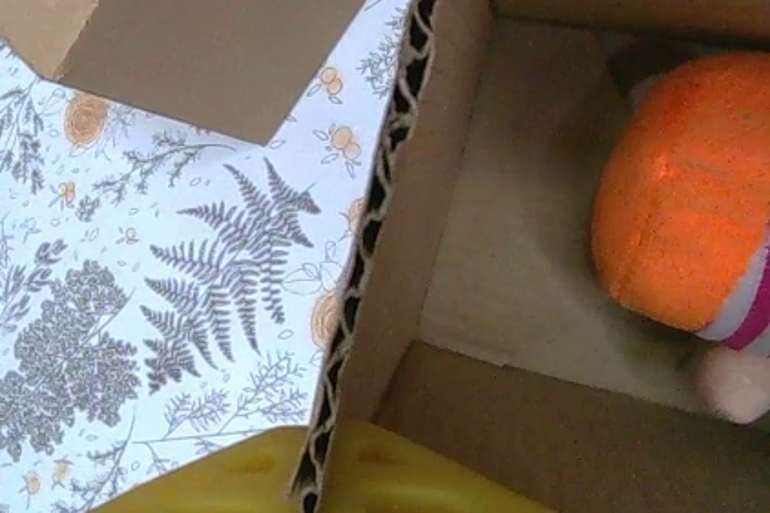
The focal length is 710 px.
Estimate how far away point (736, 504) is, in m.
0.185
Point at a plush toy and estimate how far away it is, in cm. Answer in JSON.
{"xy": [736, 216], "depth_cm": 18.2}
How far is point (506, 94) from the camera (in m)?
0.262
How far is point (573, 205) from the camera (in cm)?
26.0
